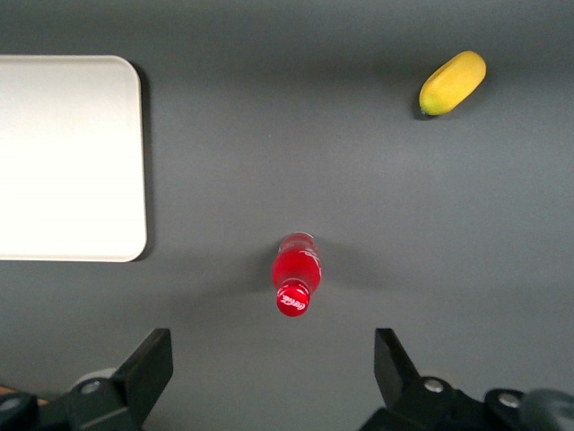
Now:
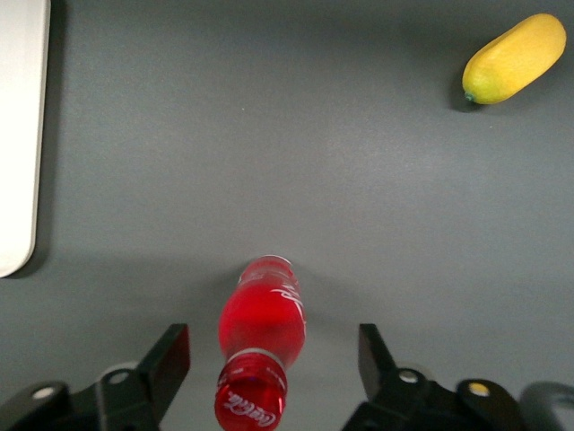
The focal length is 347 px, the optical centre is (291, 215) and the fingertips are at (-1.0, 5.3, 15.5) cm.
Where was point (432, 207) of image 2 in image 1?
[407, 189]
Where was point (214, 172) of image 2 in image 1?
[255, 180]
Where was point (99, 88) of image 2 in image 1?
[174, 132]
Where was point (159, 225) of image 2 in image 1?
[222, 219]
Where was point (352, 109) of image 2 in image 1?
[344, 127]
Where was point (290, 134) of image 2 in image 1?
[303, 149]
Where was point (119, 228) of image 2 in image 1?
[197, 222]
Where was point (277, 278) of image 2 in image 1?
[302, 246]
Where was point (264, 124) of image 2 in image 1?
[284, 144]
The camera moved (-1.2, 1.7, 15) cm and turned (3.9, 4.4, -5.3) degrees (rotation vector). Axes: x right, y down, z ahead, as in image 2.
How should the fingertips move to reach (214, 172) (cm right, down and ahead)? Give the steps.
Match in image 1: (255, 180)
Lens distortion: small
Without the rotation = (255, 180) rotated by (-3.9, -4.4, 5.3) degrees = (230, 199)
Parallax in y = 199 - 172 = 27 px
Pixels from centre = 199 - 215 = -16 px
Depth = (focal length * move down - pixels from centre * move ahead) / parallax = (347 * 1.7 - (-16) * 15) / 27 = (589.9 - (-240)) / 27 = 829.9 / 27 = 30.7 cm
Right of the camera = (x - centre x) * depth / focal length = (214 - 291) * 30.7 / 347 = -6.8 cm
Down from the camera = (y - centre y) * depth / focal length = (172 - 215) * 30.7 / 347 = -3.8 cm
Offset = (right, down, depth) - fingertips = (-6.8, -3.8, 30.7) - (-1.0, 5.3, 15.5) = (-5.8, -9.1, 15.2) cm
If I closed now, would that point be between the fingertips? no
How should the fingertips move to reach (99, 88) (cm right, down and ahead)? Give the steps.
Match in image 1: (174, 132)
Lens distortion: small
Without the rotation = (174, 132) rotated by (-3.9, -4.4, 5.3) degrees = (153, 143)
Parallax in y = 143 - 88 = 55 px
Pixels from centre = 143 - 215 = -72 px
Depth = (focal length * move down - pixels from centre * move ahead) / parallax = (347 * 1.7 - (-72) * 15) / 55 = (589.9 - (-1080)) / 55 = 1669.9 / 55 = 30.4 cm
Right of the camera: about -17.1 cm
Down from the camera: about -11.3 cm
Offset = (right, down, depth) - fingertips = (-17.1, -11.3, 30.4) - (-1.0, 5.3, 15.5) = (-16.1, -16.6, 14.9) cm
If I closed now, would that point be between the fingertips? no
